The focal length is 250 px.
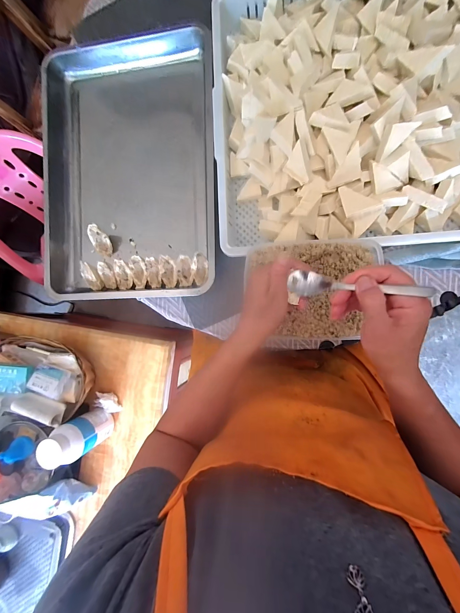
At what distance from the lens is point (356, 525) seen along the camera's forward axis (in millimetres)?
191

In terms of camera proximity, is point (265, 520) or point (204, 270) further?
point (204, 270)

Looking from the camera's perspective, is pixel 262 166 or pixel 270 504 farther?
pixel 262 166

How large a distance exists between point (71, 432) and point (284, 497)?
52.6 cm

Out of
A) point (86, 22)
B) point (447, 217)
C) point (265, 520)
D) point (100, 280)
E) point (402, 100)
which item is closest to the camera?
point (265, 520)

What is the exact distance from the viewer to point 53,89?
0.526m

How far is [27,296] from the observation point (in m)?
1.377

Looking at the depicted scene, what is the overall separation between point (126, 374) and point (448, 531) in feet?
2.100

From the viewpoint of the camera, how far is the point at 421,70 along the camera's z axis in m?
0.367

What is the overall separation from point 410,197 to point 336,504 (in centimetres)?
42.2

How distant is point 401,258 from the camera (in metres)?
0.425

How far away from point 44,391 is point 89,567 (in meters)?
0.503

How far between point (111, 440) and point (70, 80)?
0.843 m

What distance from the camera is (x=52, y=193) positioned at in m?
0.512

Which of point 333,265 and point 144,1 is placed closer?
point 333,265

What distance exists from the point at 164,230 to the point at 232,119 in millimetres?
253

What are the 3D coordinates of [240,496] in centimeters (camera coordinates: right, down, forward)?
(0.9, 16.1, 21.5)

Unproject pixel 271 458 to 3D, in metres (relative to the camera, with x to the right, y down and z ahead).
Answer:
(0.036, 0.131, 0.219)

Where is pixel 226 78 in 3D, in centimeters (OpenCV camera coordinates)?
(-0.7, -40.3, 45.0)

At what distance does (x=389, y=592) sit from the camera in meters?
0.157

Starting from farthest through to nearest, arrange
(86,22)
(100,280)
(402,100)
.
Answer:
(86,22)
(100,280)
(402,100)

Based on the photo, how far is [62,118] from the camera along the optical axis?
539 millimetres

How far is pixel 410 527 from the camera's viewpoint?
18.4 centimetres
